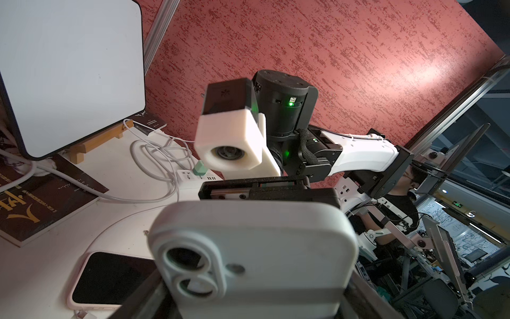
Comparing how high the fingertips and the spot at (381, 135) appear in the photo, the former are lower.
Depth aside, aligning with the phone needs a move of 22 cm to the left and 19 cm down.
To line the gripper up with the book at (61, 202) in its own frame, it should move 33 cm to the left and 11 cm down.
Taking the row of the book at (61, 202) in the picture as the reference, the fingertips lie below it.
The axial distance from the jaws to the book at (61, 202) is 18 cm.
